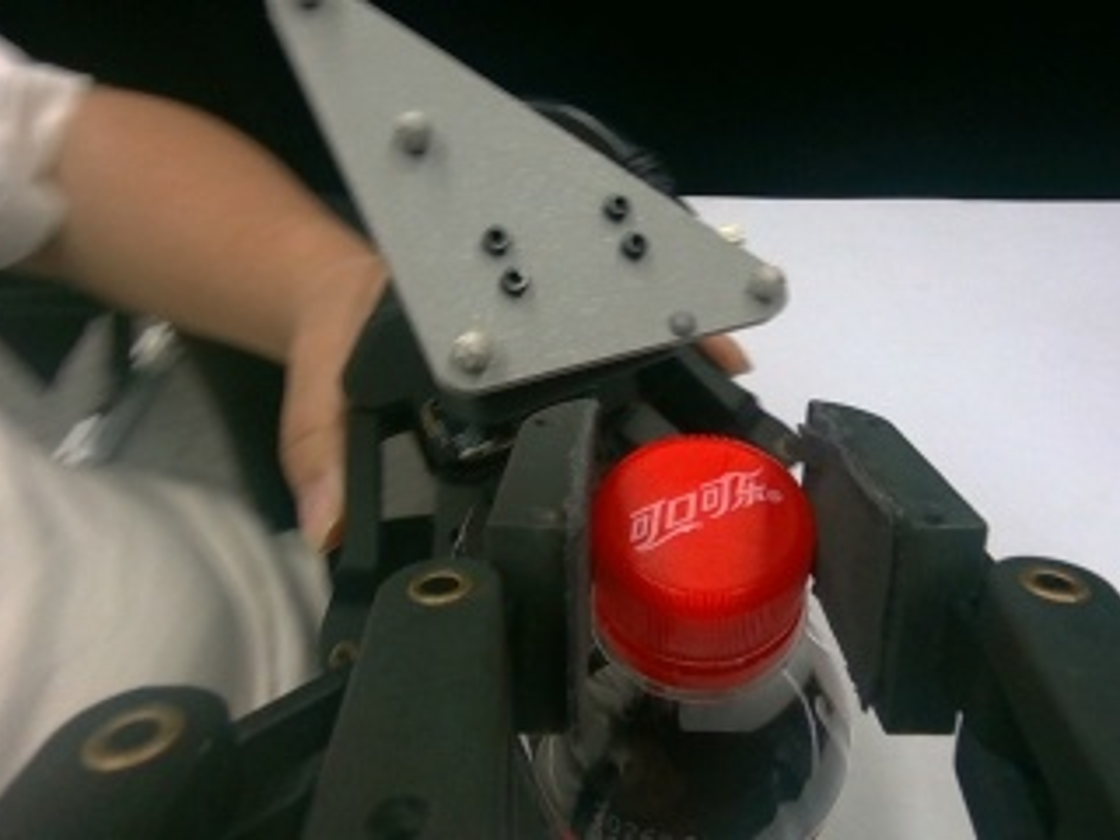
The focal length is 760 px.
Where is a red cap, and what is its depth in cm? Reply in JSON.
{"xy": [701, 516], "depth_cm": 9.5}
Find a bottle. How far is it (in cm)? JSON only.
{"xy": [701, 750], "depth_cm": 10.9}
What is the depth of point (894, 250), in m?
0.46
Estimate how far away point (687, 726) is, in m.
0.11
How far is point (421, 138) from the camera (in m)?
0.12
